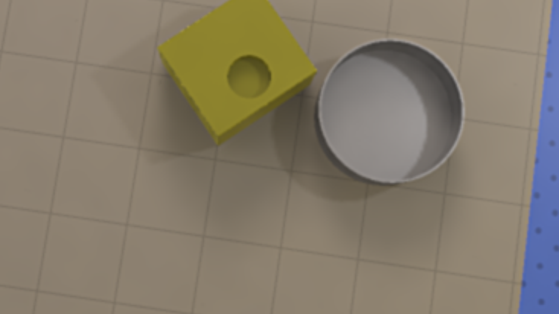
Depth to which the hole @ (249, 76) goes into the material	7 millimetres
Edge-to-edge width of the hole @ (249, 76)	25 millimetres
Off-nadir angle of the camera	7°
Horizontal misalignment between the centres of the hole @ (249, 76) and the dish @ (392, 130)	85 millimetres
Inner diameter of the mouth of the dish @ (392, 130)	82 millimetres
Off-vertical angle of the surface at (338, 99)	90°
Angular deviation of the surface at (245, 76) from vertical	90°
